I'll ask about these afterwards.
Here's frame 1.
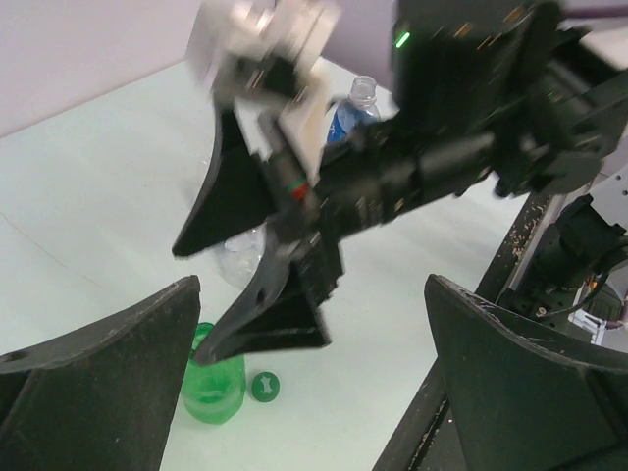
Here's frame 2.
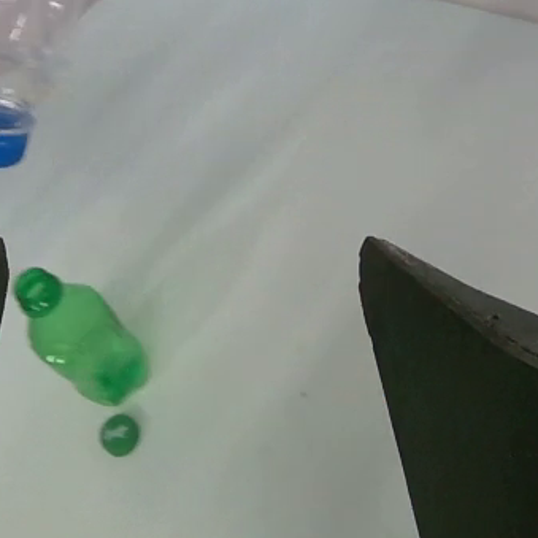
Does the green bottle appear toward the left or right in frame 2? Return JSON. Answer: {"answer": "left"}
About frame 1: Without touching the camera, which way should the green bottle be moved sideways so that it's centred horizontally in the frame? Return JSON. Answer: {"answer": "right"}
